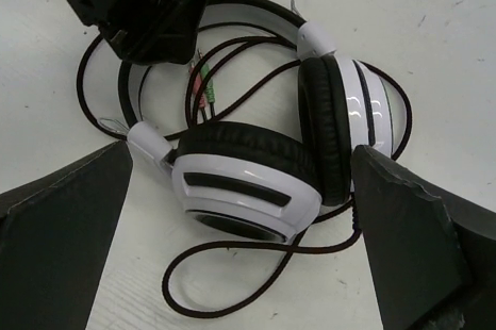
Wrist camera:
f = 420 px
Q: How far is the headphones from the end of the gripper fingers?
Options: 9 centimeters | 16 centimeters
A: 9 centimeters
